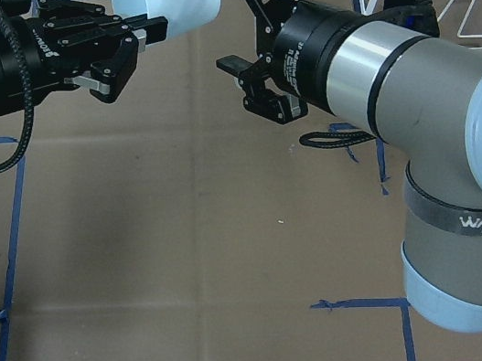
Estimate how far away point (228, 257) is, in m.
0.81
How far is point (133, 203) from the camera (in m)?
0.84
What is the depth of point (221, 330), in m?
0.77
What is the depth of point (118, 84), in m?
0.50
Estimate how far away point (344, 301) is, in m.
0.78
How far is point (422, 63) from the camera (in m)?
0.39
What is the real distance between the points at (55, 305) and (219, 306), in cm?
20.4
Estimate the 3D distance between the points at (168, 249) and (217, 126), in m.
0.18
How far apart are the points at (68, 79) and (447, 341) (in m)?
0.56
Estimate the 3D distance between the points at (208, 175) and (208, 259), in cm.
11.5
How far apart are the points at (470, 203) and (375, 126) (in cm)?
7.5
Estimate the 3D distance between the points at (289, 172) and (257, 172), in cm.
4.3
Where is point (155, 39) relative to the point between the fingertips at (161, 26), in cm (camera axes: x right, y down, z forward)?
-0.4, 1.3, -1.2
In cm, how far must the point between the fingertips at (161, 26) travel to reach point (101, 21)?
5.6
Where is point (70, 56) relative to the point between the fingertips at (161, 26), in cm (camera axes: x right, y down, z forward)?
-6.8, 3.5, -7.0
